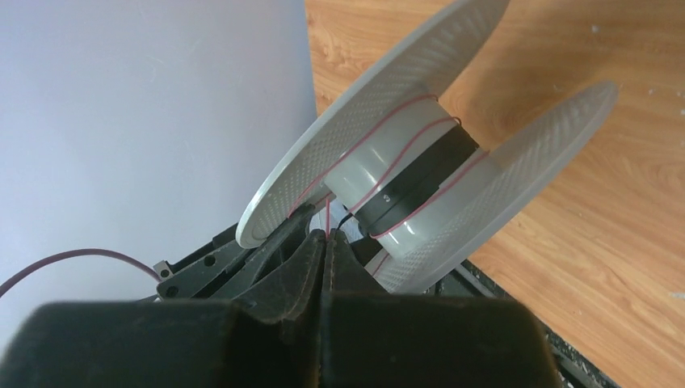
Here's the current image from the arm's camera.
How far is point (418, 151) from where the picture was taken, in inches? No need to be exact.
Around 7 in.
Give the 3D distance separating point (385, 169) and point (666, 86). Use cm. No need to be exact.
About 15 cm apart.
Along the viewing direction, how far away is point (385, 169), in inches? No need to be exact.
Looks like 7 in.
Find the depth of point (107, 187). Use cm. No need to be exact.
It's about 58 cm away.
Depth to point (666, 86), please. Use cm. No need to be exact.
Approximately 18 cm.
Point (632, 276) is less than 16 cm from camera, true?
no
